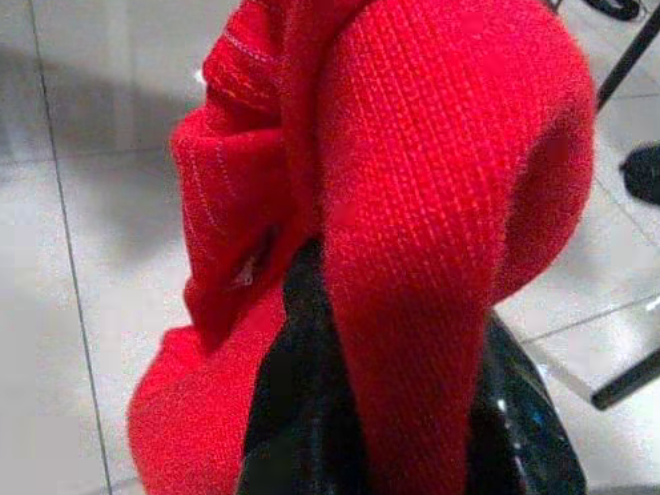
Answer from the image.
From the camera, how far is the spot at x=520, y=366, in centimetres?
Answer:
Roughly 6.8 cm.
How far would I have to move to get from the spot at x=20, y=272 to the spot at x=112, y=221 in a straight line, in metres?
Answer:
Roughly 0.147 m.
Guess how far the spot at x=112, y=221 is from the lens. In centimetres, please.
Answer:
Roughly 84.9 cm.
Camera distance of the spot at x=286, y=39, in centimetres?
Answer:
Roughly 6.7 cm.
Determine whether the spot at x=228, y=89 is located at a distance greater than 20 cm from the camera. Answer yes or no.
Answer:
No.
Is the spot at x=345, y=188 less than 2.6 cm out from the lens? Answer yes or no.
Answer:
No.
